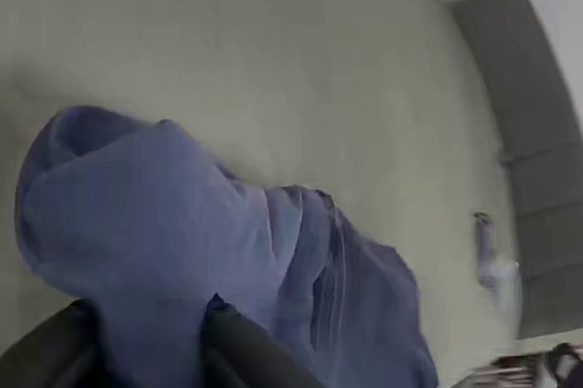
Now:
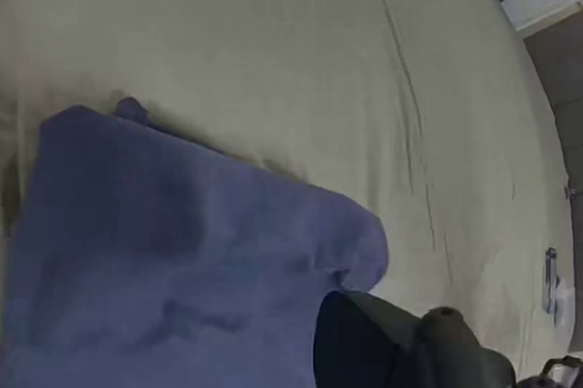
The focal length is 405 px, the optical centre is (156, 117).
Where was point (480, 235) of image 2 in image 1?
[350, 132]
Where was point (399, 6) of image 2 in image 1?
out of view
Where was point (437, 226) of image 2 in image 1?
[246, 75]
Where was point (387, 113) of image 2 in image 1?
out of view
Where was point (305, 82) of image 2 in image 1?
out of view
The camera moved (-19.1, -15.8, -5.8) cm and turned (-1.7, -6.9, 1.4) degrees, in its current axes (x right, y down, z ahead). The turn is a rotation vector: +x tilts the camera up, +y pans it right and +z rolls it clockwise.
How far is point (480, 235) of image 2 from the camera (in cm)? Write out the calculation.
Same point in image 1: (350, 132)
Lens distortion: too large to triangulate
Depth ≈ 41.3 cm
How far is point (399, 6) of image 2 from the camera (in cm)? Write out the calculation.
Same point in image 1: out of view, so can't triangulate
Depth ≈ 45.5 cm
